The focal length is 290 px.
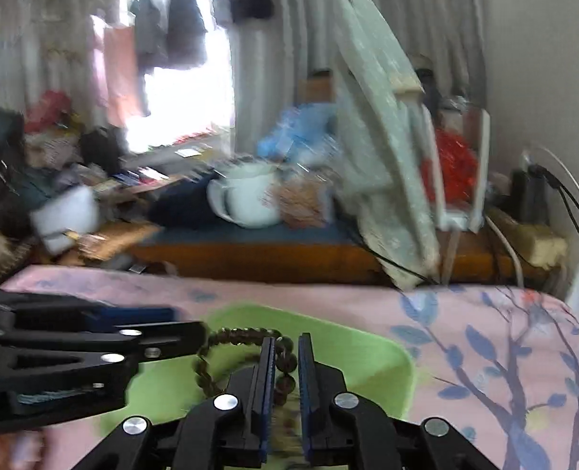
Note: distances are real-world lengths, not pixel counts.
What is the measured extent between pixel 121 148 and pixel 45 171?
614mm

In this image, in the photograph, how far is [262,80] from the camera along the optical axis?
4.651 ft

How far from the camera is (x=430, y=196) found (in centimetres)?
35.3

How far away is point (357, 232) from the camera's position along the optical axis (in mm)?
382

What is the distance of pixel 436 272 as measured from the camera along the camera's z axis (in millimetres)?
307

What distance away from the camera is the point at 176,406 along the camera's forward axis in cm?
18.8

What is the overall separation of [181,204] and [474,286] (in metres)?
0.45

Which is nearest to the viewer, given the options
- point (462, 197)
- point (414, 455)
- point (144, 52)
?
point (414, 455)

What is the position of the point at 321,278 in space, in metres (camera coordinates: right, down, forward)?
(0.042, 0.055, 0.372)

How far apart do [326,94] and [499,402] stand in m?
1.32

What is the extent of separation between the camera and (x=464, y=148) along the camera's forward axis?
0.40 metres

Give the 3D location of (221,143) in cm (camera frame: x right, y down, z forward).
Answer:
(-41.8, -58.2, 174.5)

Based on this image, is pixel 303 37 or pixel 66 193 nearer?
pixel 303 37

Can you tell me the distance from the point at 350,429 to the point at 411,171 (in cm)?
26.3

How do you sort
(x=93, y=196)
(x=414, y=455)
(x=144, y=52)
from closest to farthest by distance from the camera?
(x=414, y=455)
(x=144, y=52)
(x=93, y=196)

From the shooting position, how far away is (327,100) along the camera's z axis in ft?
4.04

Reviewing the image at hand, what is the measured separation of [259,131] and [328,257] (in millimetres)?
1317

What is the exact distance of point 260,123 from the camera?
59.21 inches

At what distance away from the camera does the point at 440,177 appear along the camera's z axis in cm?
33.3

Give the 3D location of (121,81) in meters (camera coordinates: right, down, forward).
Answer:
(-0.992, -0.968, 1.373)

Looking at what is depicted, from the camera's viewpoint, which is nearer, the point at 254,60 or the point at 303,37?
the point at 303,37

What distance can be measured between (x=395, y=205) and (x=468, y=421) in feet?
0.77
